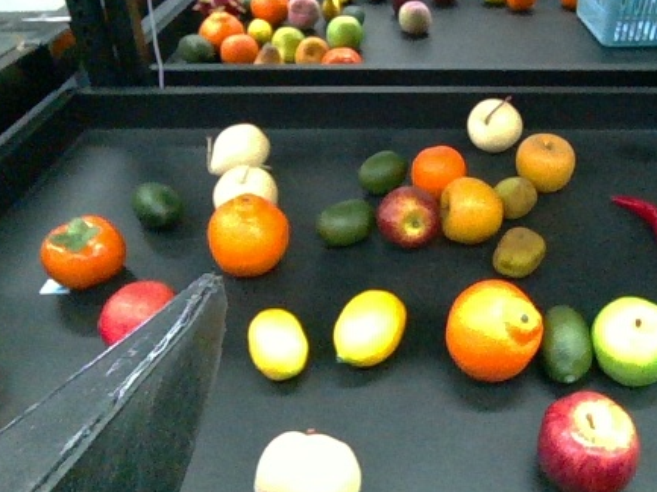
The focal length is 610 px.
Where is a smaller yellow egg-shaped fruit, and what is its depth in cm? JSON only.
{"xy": [278, 343], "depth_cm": 58.7}
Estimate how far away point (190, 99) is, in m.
1.015
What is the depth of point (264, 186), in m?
0.788
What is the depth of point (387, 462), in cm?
52.5
